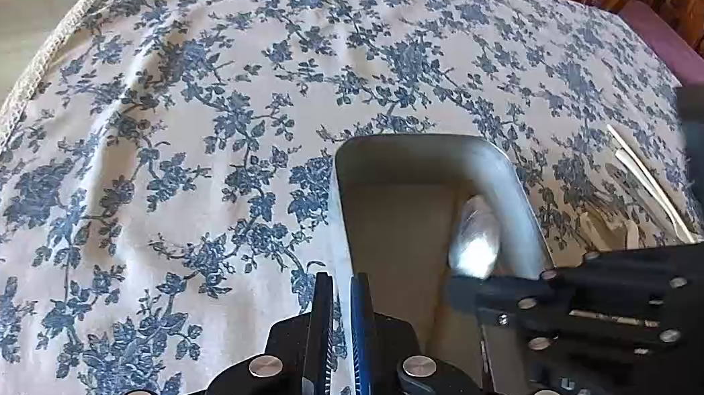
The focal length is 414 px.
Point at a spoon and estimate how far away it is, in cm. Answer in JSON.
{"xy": [473, 240], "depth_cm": 19.2}
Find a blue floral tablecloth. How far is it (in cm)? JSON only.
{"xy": [209, 103], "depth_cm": 34.6}
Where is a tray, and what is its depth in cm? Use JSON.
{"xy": [504, 177], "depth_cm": 27.3}
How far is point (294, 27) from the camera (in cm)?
44.6
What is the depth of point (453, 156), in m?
0.288
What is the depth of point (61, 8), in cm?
44.9
